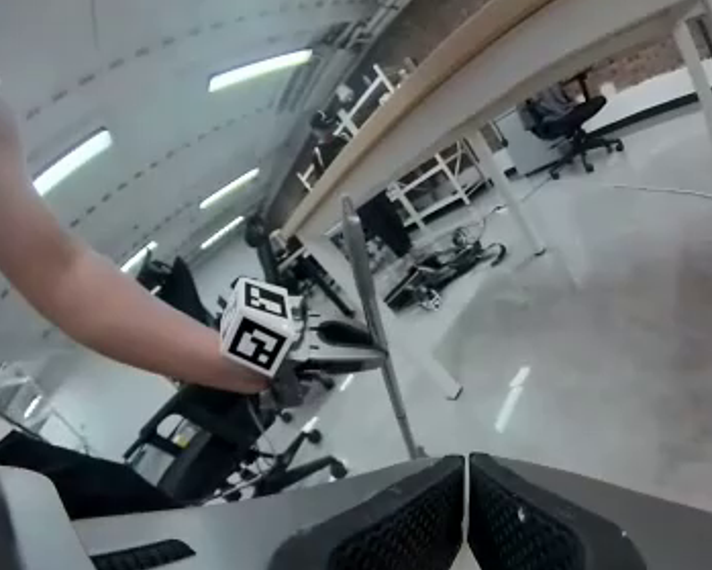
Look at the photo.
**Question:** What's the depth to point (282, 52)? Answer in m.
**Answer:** 3.20 m

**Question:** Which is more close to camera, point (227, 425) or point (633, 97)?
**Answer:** point (227, 425)

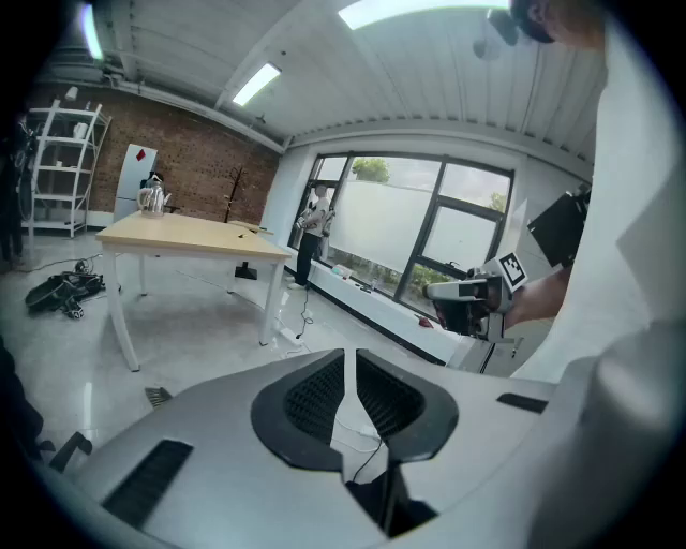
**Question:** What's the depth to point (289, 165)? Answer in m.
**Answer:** 3.17 m

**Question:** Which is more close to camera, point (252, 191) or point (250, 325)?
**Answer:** point (250, 325)

